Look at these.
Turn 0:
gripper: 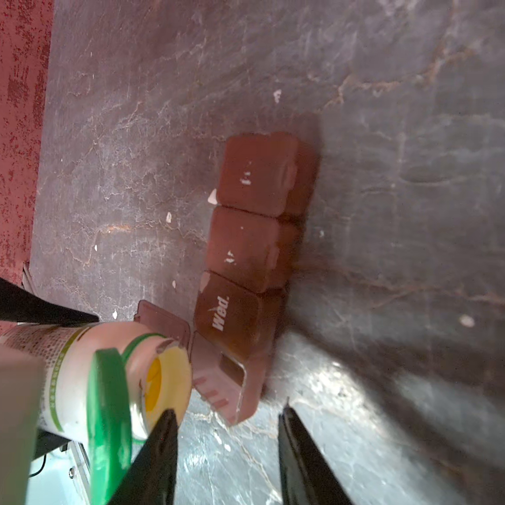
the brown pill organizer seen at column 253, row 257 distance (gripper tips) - 5.8 cm
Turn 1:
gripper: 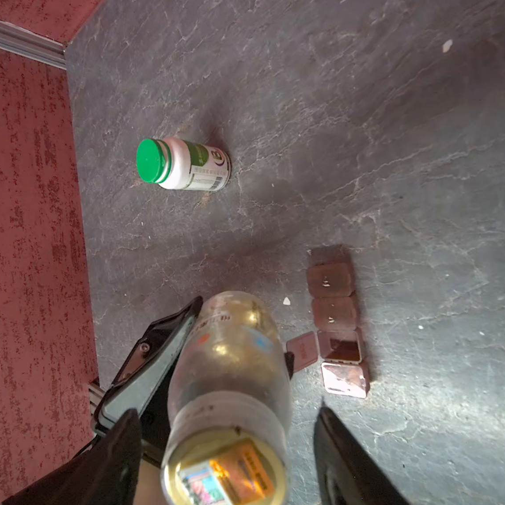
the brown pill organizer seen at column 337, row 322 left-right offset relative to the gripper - 10.6 cm to the right
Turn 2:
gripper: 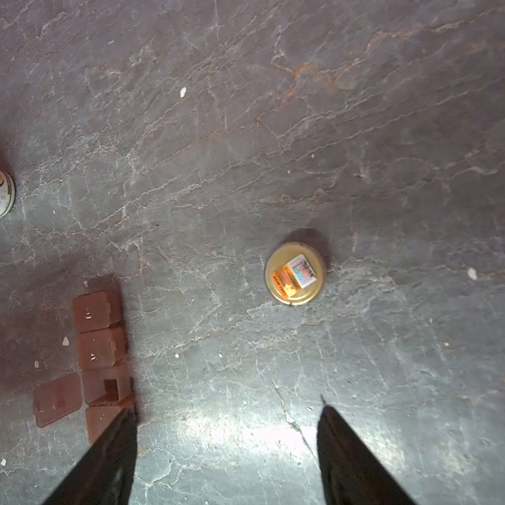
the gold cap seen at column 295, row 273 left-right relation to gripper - right
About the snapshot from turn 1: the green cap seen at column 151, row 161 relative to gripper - 6.8 cm to the left, 3.4 cm up, 24.3 cm forward
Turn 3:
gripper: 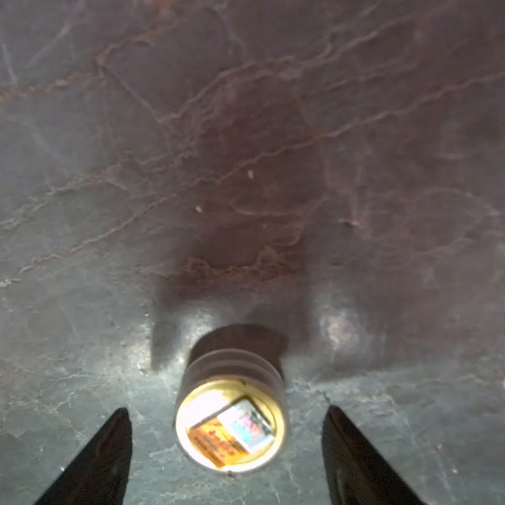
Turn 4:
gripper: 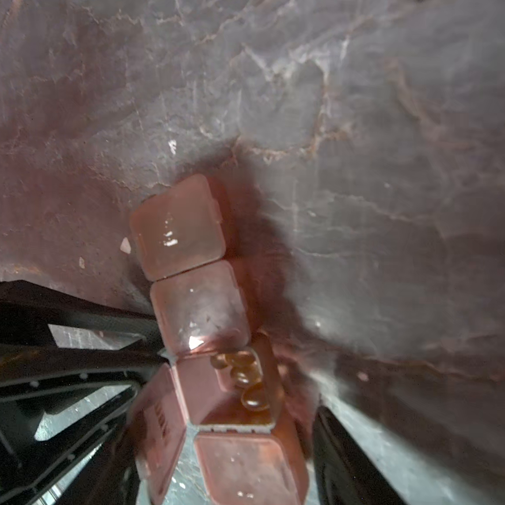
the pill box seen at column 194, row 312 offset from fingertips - 0.9 cm to the left, 2.2 cm up, 2.7 cm forward
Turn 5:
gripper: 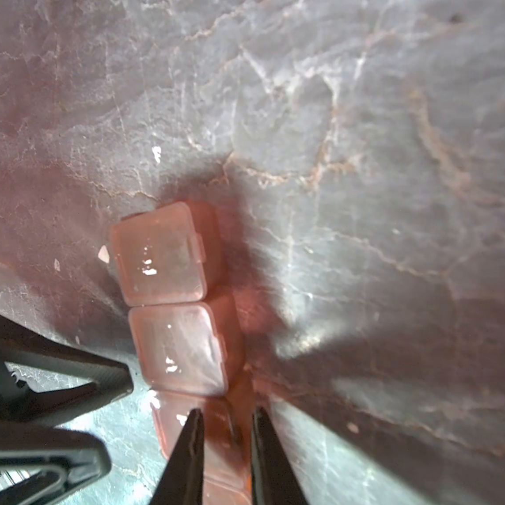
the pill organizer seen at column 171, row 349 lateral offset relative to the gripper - 1.6 cm to the left
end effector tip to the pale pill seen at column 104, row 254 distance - 9.6 cm
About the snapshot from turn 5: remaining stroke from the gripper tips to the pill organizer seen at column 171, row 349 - 1.4 cm
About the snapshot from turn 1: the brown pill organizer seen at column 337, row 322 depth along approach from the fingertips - 15.6 cm
